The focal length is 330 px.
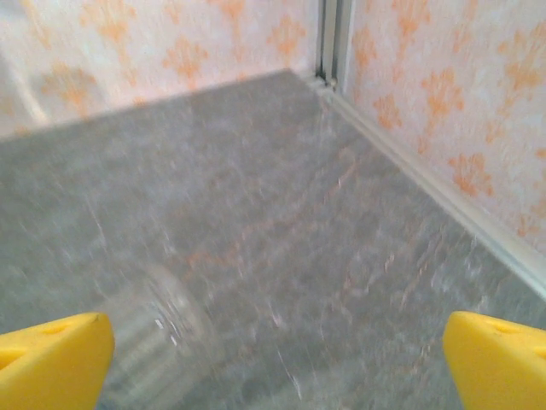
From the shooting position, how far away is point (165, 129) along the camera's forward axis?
382 millimetres

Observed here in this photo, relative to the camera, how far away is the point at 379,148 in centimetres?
33.8

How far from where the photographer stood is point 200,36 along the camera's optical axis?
16.46 inches

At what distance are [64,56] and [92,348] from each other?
401 millimetres

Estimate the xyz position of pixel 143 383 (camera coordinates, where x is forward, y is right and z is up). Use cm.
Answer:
(19.5, -7.8, -10.7)

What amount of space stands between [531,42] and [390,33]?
166 millimetres

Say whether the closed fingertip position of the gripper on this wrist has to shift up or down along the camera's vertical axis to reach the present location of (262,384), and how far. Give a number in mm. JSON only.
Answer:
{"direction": "down", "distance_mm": 70}

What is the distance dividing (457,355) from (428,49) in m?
0.34

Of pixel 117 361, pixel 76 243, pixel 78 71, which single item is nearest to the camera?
pixel 117 361

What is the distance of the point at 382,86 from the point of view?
42.9cm

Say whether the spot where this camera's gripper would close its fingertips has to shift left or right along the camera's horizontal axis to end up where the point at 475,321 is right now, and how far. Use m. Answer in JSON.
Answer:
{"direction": "right", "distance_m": 0.049}

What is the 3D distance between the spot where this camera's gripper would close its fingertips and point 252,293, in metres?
0.14

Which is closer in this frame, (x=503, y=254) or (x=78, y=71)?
(x=503, y=254)

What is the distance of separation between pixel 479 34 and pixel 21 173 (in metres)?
0.45

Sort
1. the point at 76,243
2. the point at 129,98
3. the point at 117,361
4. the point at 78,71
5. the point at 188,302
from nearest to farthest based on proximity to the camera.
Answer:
the point at 117,361
the point at 188,302
the point at 76,243
the point at 78,71
the point at 129,98

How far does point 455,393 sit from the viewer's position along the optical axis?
0.18 metres

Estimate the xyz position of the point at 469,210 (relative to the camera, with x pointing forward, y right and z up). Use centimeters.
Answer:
(27.8, 16.2, -0.7)

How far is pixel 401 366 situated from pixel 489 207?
21.8 cm

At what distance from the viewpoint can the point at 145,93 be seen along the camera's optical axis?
430mm

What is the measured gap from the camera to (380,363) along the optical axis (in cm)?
19.7

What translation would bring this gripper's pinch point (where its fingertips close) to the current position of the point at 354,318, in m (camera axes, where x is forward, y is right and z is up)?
(0.124, 0.051, -0.040)

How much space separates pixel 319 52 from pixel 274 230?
1.105 feet

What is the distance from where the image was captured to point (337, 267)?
0.802 feet

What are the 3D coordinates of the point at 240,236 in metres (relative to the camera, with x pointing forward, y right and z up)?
(0.269, -0.029, -0.027)

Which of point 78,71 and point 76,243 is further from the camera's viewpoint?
point 78,71

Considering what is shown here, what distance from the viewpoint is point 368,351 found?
0.20 m
